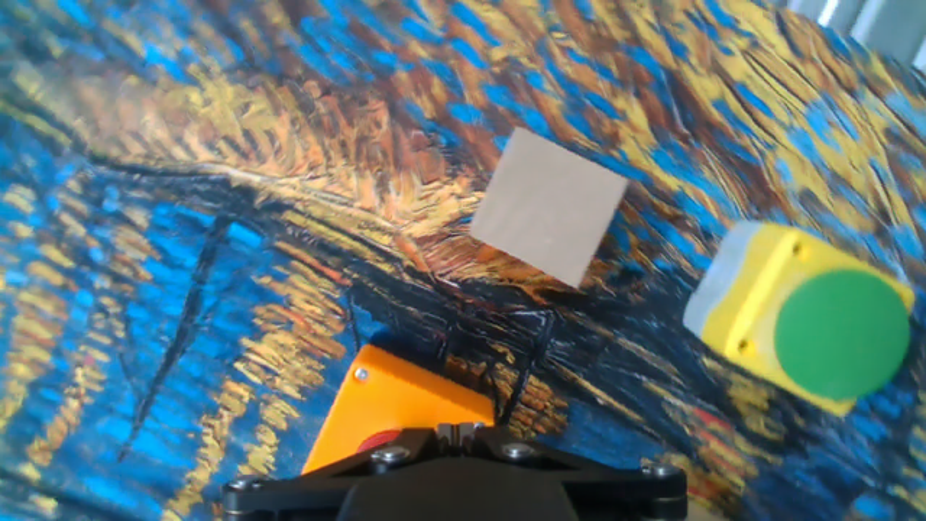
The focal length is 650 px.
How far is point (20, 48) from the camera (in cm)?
36.4
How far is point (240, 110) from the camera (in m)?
0.367
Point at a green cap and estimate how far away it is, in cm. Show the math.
Pixel: (844, 324)
Opposite edges: (842, 271), (842, 398)
Apparent span = 398 - 271 = 127 px
Actual span ≈ 5.8 cm
Depth = focal length · actual span / apparent span = 650 · 5.8 / 127 = 29.7 cm
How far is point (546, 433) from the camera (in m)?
0.387
